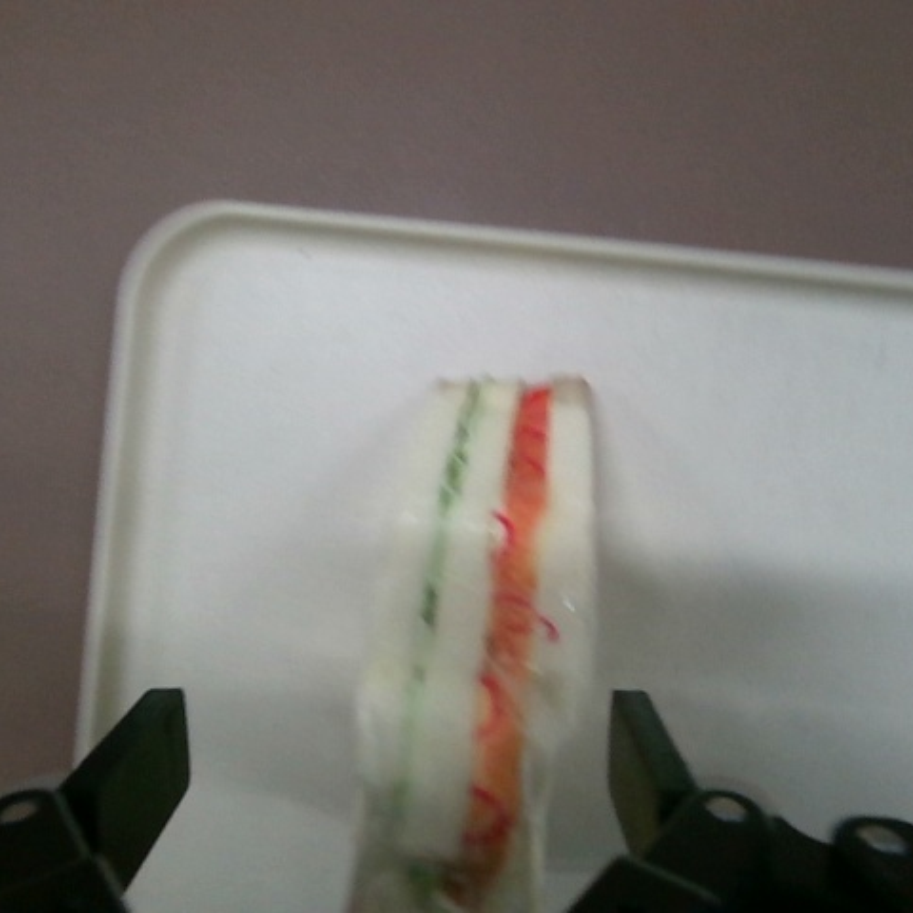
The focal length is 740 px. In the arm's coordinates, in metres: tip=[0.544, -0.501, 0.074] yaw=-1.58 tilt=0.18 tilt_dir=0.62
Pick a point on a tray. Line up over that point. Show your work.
Tray: pixel (832, 438)
Spot straight below the gripper: (406, 698)
Error right in the picture ≈ 0.118 m
Error up in the picture ≈ 0.059 m
Picture right, in the arm's axes = (cos(yaw), sin(yaw)) = (cos(-1.58), sin(-1.58)) = (-0.009, -1.000)
Picture up, in the arm's axes = (-sin(yaw), cos(yaw)) = (1.000, -0.009)
Move = error right × picture right + error up × picture up = 0.118 × (-0.009, -1.000) + 0.059 × (1.000, -0.009) = (0.058, -0.119) m
Goal = tip + move = (0.544, -0.501) + (0.058, -0.119) = (0.602, -0.620) m
Length of the move = √(0.058² + (-0.119)²) = 0.132 m
Lined up before the move (within 0.02 m)? 0.132 ≥ 0.02, so no
